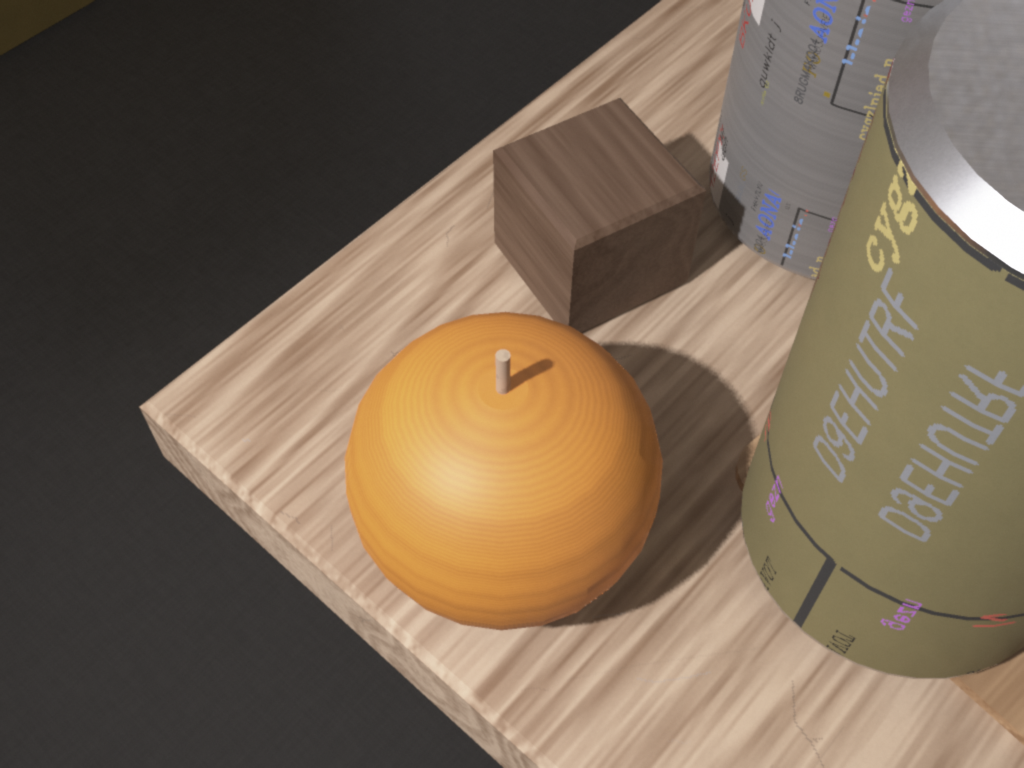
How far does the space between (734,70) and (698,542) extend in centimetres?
11.0

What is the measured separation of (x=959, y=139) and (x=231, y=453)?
0.174 m

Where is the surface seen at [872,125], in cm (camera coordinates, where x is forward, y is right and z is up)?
(15.8, 5.0, 3.6)

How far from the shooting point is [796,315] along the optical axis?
28.2 cm

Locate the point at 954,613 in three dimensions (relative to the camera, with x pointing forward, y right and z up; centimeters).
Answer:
(19.7, 7.6, -4.0)

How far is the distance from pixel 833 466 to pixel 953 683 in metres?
0.073

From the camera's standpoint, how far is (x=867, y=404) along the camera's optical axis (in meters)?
0.172

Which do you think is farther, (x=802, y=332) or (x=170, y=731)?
(x=170, y=731)

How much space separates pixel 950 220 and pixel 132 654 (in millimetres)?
1031

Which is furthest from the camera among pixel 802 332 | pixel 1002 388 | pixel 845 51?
pixel 845 51

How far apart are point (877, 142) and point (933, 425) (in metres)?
0.041

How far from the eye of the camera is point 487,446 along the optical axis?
196 mm

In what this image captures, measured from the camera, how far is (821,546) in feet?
0.671

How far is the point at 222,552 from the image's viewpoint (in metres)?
1.107

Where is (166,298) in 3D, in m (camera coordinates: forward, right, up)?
(1.281, -0.387, 0.096)

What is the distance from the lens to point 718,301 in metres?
0.285

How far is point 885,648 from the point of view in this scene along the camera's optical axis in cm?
21.5

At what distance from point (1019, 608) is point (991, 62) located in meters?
0.096

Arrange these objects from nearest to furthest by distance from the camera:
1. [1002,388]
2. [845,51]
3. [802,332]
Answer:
[1002,388], [802,332], [845,51]

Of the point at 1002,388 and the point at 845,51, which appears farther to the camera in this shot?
the point at 845,51

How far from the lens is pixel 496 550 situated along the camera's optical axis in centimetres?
19.7

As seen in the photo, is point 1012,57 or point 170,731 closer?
point 1012,57

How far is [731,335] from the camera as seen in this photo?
27.9 cm
